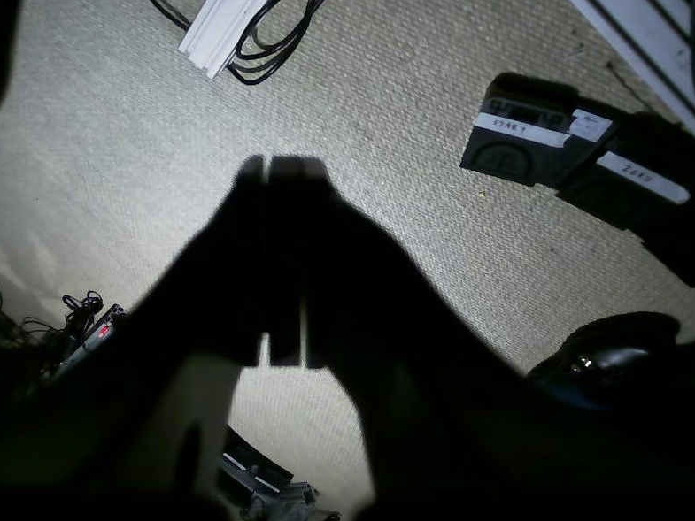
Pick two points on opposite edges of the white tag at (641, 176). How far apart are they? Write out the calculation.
Physical size ≈ 10.9 cm
Opposite edges: (602, 156), (687, 199)
Size in the image = √((687 − 602)² + (199 − 156)²) = 95 px
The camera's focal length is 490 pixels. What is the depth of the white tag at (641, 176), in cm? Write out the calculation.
Depth = focal length × physical size ÷ size in the image = 490 × 10.9 ÷ 95 = 56.2 cm
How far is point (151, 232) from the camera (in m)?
1.014
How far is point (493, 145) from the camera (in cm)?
61.5
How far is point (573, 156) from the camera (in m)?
0.586
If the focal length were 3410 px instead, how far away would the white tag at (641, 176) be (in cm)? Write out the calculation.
Depth = focal length × physical size ÷ size in the image = 3410 × 10.9 ÷ 95 = 391.3 cm
